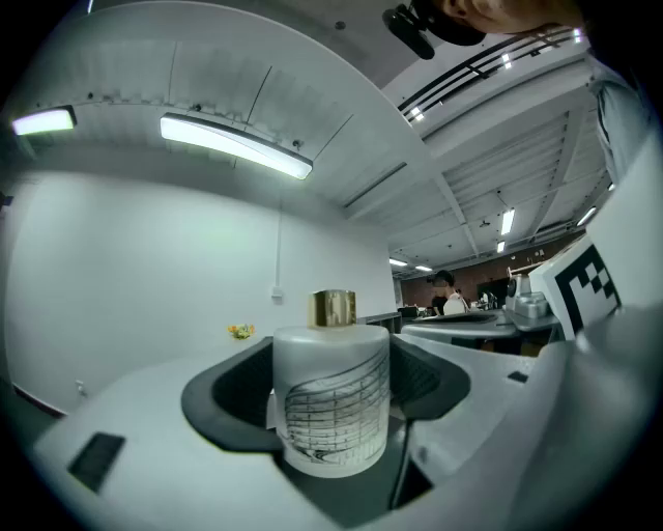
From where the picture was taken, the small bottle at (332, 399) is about 0.069 m away.
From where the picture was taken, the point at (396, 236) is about 3.233 m away.
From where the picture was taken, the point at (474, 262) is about 4.195 m away.
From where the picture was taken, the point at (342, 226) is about 2.055 m away.
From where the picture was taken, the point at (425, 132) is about 1.080 m away.
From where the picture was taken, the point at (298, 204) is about 1.672 m away.
